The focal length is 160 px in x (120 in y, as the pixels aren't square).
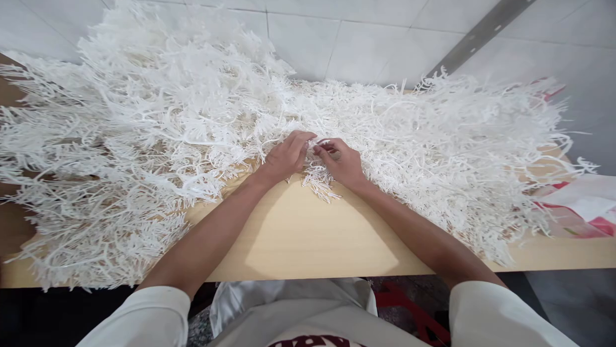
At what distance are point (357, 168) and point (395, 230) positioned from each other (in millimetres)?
164

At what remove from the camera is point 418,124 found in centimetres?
32.2

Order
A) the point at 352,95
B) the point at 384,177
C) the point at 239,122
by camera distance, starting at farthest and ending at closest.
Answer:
the point at 352,95, the point at 384,177, the point at 239,122

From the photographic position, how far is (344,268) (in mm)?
282

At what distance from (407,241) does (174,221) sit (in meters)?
0.417

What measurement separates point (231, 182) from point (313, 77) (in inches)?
17.23

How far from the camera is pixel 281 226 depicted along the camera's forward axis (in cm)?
29.3

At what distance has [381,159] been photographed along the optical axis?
34.2 centimetres

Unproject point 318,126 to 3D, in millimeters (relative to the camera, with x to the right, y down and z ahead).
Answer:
(21, -127, 328)

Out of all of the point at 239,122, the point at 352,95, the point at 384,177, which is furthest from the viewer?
the point at 352,95

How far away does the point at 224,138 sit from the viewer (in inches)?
9.73

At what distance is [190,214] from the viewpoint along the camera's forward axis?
10.99 inches

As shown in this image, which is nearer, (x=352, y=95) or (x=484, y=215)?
(x=484, y=215)

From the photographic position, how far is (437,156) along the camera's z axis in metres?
0.367

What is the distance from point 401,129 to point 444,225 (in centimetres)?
26.9

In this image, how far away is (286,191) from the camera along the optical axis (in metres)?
0.318

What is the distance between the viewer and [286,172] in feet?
0.904

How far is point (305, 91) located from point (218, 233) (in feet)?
1.549

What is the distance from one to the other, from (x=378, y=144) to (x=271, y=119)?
0.826 feet

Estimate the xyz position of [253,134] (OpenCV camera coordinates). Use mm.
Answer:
(-96, -91, 275)

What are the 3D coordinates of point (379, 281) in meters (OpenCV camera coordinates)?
(0.434, 0.883, 0.979)
